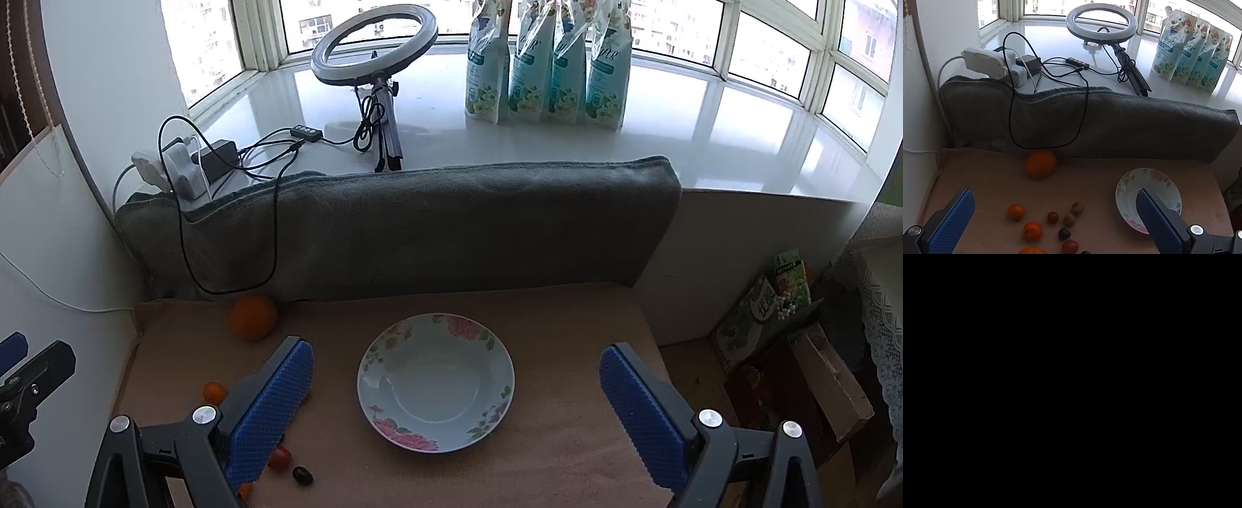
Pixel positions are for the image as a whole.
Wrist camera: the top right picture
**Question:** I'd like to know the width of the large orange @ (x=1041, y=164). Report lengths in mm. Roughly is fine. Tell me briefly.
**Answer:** It's about 75 millimeters across.

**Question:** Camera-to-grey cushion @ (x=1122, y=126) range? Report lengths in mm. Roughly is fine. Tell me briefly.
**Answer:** About 392 millimeters.

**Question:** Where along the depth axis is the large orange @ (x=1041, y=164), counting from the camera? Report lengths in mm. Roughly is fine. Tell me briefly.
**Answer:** Roughly 429 millimeters from the viewpoint.

